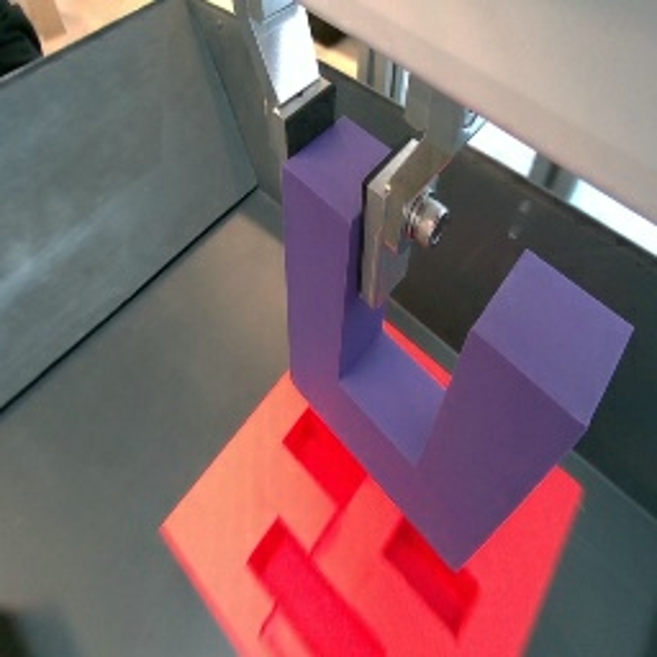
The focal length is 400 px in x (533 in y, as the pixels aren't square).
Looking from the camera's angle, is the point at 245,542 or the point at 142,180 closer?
the point at 245,542

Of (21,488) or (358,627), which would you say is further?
(21,488)

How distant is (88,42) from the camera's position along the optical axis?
457mm

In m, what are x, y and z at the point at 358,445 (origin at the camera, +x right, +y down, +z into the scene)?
(0.017, 0.042, 0.190)

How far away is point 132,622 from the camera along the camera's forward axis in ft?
1.049

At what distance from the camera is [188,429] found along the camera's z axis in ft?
1.296

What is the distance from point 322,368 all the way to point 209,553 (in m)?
0.176

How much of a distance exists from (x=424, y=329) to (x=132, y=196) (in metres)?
0.360

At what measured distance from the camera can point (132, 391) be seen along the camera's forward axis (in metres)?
0.416

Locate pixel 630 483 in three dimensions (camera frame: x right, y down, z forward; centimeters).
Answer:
(27.2, 10.3, 34.9)

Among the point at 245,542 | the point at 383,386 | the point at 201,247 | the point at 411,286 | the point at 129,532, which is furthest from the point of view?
the point at 201,247

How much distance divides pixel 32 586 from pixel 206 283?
0.272 metres

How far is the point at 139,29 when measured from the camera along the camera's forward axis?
0.484 meters

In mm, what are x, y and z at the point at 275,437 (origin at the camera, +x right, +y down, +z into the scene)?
(-38, 68, 332)

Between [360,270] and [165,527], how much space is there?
0.790ft

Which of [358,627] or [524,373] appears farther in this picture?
[358,627]

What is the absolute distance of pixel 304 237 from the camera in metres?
0.147

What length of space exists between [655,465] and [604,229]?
161mm

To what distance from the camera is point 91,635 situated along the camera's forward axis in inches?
12.46

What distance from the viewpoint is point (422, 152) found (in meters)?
0.116

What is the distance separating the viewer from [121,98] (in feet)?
1.547

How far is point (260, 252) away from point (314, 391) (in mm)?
325

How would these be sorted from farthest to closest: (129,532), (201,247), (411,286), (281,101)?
(201,247) > (411,286) > (129,532) > (281,101)
